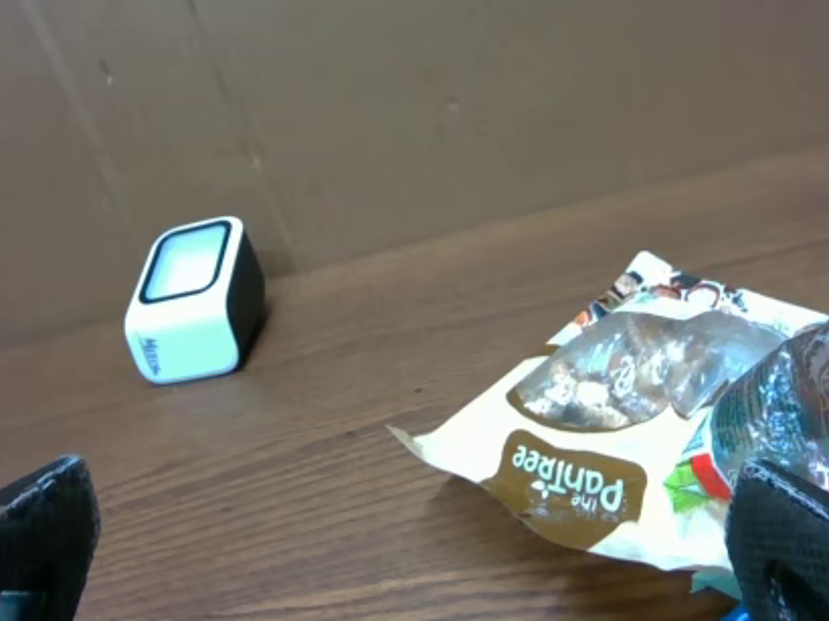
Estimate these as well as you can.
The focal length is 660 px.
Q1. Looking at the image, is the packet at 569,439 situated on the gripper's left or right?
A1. right

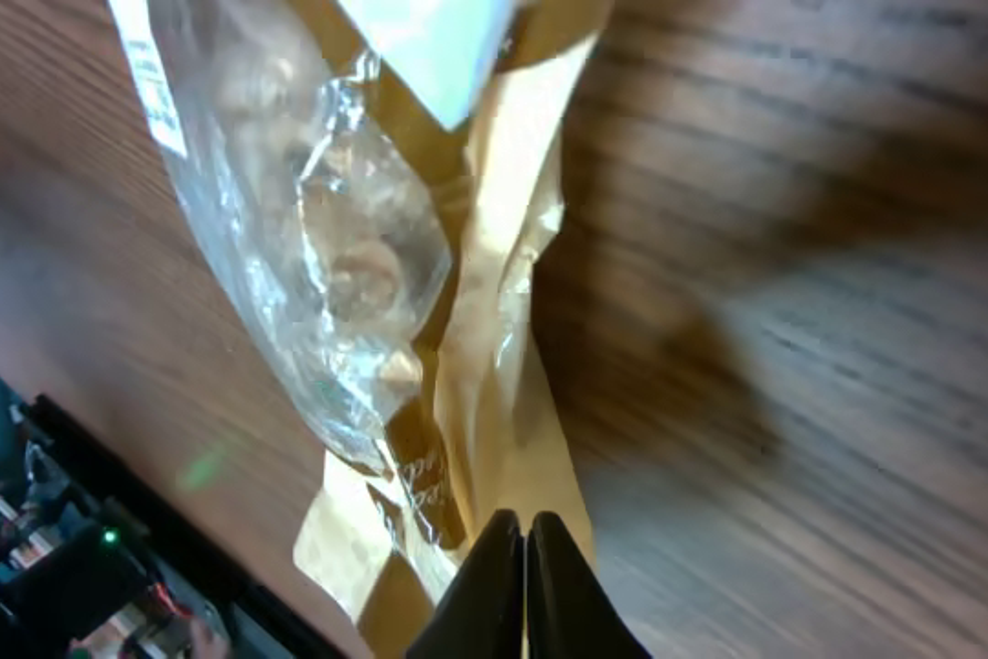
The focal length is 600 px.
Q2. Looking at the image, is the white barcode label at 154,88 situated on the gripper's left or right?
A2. left

